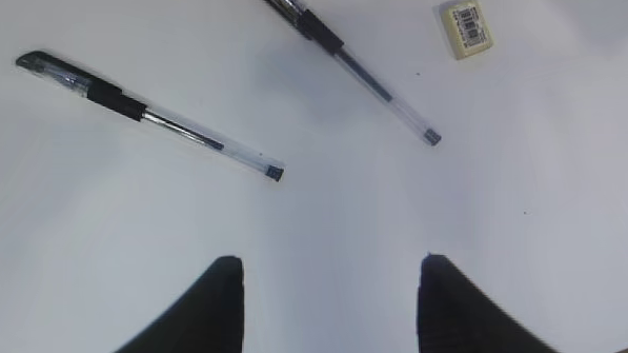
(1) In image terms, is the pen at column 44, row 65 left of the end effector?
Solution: yes
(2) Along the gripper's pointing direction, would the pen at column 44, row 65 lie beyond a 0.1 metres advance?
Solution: yes
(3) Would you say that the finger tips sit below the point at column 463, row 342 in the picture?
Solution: no
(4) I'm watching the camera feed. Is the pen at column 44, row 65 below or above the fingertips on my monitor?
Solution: above
